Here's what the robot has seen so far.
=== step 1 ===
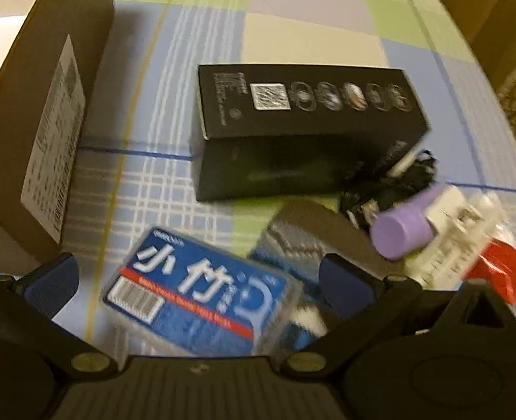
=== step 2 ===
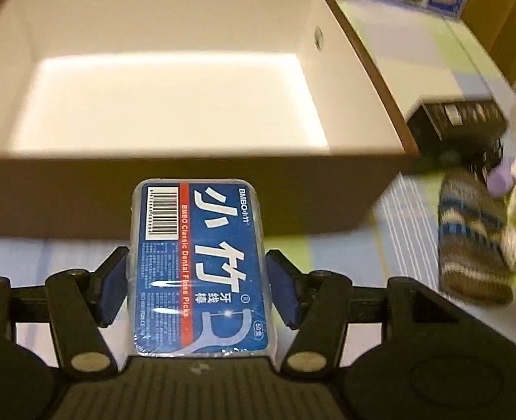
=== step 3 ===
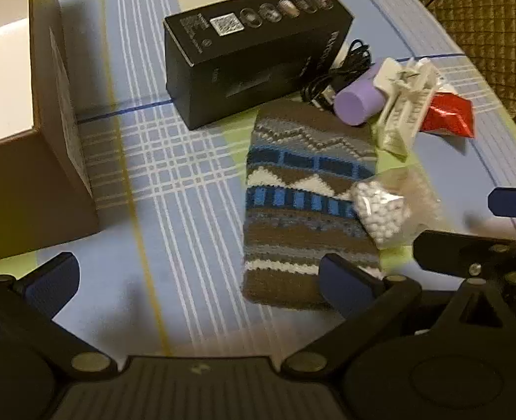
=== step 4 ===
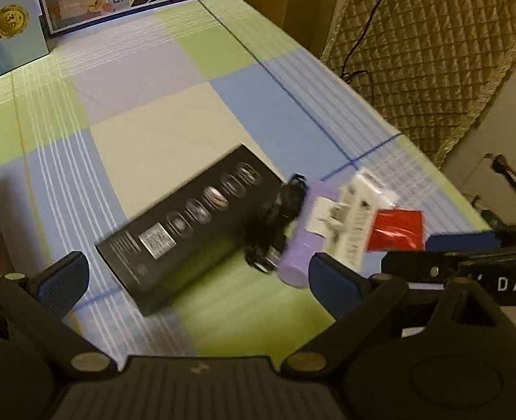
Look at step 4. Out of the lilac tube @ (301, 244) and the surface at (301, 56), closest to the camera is the lilac tube @ (301, 244).
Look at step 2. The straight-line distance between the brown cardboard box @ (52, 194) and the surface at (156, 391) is 20 cm.
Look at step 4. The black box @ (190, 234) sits 22 cm from the camera.
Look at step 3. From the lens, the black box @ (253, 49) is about 21 cm away.
